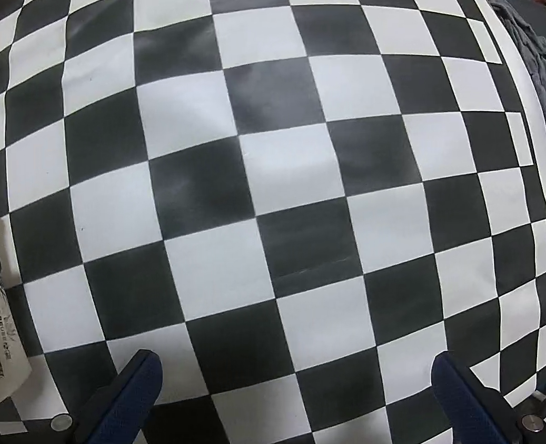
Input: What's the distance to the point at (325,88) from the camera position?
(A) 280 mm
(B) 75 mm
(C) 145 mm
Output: C
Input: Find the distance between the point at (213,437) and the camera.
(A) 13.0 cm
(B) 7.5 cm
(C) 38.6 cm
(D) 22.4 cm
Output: A
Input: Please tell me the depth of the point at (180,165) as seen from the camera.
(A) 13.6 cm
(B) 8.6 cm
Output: A
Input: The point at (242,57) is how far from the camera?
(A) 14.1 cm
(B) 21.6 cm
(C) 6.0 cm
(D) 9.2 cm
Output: A
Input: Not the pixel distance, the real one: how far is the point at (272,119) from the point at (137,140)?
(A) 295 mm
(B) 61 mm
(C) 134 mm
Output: B
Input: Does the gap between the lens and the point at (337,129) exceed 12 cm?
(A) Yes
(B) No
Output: A
